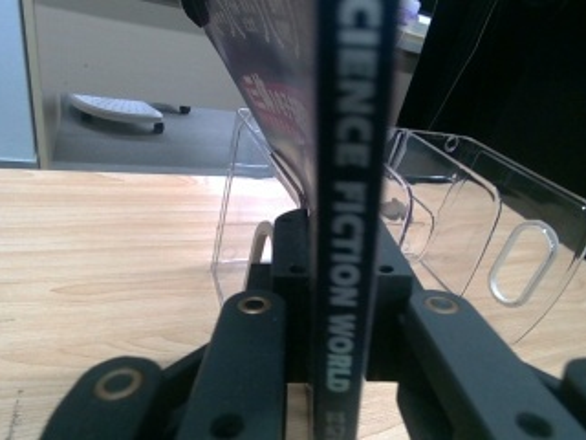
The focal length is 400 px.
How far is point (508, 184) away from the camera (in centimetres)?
35.5

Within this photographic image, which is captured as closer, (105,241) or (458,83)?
(105,241)

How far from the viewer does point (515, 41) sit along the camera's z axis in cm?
139.4

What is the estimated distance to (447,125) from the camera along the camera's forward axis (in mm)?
1607

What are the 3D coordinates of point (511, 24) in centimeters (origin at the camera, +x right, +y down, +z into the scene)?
(75.7, -67.6, 138.3)

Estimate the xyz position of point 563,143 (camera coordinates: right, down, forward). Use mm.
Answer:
(887, -250, 1316)

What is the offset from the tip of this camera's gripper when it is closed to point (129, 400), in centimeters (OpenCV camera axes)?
(-2.9, 1.6, -6.2)

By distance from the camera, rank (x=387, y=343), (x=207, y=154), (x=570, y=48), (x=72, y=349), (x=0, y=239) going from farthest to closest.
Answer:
(x=207, y=154)
(x=570, y=48)
(x=0, y=239)
(x=72, y=349)
(x=387, y=343)

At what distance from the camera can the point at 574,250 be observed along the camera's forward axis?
30.9 cm

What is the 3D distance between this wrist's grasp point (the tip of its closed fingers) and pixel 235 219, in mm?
195

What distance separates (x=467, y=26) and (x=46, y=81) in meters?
1.47

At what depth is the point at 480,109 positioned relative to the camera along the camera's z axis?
1.53 m

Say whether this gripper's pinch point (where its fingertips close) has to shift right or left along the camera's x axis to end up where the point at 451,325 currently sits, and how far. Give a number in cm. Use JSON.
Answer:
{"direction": "right", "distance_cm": 1.9}

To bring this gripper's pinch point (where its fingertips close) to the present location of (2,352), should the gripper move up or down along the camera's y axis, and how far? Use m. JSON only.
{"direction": "down", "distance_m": 0.074}

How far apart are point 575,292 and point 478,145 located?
0.24 m

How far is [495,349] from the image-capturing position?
0.06m

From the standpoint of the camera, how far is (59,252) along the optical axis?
0.32 meters

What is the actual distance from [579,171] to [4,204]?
149.1cm

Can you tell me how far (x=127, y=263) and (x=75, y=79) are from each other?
1.23 meters

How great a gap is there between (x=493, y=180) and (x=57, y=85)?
1.39m

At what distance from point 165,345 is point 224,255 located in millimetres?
86

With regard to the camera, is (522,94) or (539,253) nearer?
(539,253)

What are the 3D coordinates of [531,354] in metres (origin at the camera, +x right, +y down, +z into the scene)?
(0.217, 0.122, 0.362)

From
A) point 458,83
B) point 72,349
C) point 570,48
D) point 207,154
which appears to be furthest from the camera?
point 207,154

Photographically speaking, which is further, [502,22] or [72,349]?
[502,22]

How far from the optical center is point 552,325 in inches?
16.14

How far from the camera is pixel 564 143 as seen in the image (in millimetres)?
1308
